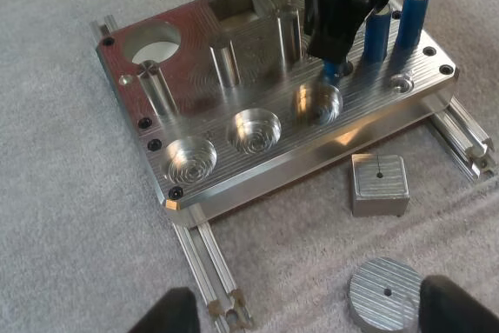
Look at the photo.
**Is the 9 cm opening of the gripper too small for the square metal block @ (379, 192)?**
No

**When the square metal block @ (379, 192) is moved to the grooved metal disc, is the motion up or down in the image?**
Down

